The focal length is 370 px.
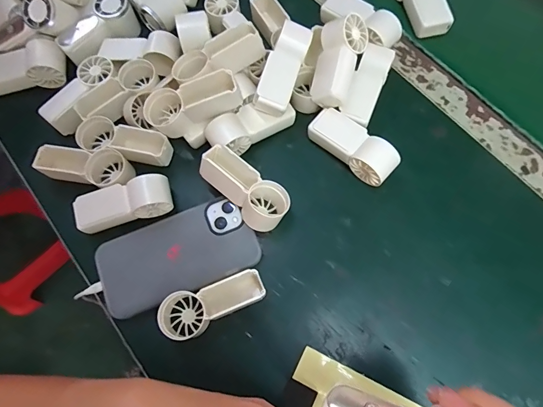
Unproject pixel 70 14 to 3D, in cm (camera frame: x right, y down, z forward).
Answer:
(-22.4, -21.1, 40.9)

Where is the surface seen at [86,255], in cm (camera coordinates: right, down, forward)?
(-18.5, 5.2, 36.7)

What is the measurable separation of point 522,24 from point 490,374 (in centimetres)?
44.8

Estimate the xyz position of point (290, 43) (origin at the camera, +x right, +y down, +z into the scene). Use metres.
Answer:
(0.018, -0.157, 0.360)

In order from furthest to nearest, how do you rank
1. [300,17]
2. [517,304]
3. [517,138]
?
[300,17] → [517,138] → [517,304]

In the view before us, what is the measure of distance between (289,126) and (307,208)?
9.5 cm

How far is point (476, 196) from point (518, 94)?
0.259 metres

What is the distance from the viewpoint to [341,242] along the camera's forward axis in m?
0.358

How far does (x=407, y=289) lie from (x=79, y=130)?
36.2 cm

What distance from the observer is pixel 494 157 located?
38.6cm

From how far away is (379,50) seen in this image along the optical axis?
0.383 m

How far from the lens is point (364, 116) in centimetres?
38.2

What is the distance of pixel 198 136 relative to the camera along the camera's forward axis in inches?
15.00

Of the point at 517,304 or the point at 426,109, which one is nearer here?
the point at 517,304

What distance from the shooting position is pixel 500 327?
1.079 ft

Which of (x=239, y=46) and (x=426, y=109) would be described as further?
(x=426, y=109)

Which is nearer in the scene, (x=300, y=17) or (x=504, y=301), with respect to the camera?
(x=504, y=301)

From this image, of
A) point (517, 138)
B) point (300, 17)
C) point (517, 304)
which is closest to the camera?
point (517, 304)

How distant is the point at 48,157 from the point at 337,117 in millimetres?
298

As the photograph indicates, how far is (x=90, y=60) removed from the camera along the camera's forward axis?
1.295ft

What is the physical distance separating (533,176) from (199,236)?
342 millimetres

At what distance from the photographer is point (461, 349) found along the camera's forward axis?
32.6cm

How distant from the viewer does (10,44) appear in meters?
0.408
